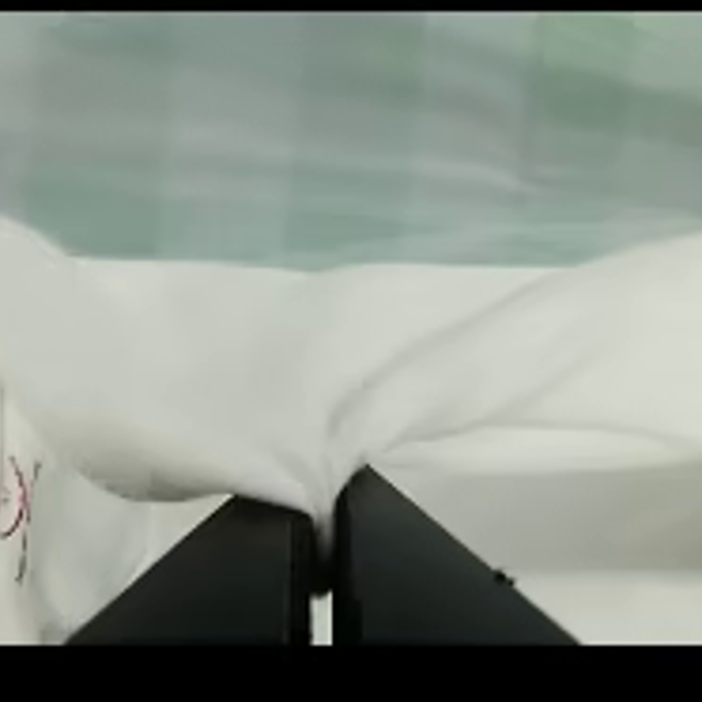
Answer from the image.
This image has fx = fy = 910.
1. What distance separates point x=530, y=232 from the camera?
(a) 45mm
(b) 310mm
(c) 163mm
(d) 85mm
(b) 310mm
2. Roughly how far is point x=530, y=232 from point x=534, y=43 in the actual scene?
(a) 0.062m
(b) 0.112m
(a) 0.062m
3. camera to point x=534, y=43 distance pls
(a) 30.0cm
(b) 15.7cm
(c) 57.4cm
(a) 30.0cm
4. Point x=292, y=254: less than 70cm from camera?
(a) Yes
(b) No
(a) Yes
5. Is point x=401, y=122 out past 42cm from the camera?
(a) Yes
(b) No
(b) No
